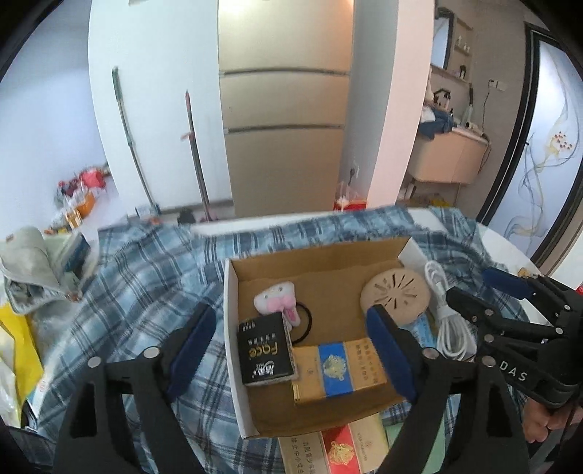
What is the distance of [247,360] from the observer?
0.177 meters

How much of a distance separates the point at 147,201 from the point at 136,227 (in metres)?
1.467

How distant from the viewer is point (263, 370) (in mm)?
165

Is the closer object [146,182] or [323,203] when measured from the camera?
[323,203]

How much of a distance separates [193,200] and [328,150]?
3.520 feet

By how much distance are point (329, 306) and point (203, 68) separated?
4.521ft

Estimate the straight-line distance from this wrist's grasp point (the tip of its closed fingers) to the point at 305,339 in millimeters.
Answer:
108

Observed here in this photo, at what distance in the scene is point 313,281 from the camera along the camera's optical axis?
27.0 centimetres

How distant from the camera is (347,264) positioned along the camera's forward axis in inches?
11.16

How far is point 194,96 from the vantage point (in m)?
1.014

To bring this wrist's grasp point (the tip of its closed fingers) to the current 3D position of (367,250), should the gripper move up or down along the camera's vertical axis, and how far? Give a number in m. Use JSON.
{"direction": "up", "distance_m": 0.029}

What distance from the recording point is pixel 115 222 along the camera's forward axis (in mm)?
1482

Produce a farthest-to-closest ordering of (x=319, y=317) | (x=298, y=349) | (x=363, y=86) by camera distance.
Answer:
(x=363, y=86)
(x=319, y=317)
(x=298, y=349)

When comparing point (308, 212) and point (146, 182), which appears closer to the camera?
point (308, 212)

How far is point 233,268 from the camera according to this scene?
246 mm

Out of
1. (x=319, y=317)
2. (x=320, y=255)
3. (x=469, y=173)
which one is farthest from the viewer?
(x=469, y=173)

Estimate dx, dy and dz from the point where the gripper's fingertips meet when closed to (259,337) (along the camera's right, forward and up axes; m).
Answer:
(-0.028, 0.057, -0.047)

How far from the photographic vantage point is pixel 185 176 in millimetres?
1377

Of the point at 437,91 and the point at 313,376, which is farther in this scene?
the point at 437,91

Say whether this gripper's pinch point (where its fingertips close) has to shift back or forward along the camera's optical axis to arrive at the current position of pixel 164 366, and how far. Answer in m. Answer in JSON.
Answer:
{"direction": "back", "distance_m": 0.067}

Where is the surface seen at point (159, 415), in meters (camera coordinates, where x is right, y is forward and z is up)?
(-0.038, 0.042, -0.048)

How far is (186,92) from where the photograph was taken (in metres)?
0.773

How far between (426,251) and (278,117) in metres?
0.767

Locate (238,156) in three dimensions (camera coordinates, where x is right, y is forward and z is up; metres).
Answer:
(-0.223, 0.881, 0.380)

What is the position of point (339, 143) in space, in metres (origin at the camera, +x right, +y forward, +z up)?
(0.216, 0.919, 0.462)

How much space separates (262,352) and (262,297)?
6.4cm

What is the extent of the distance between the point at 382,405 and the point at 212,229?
32.4 centimetres
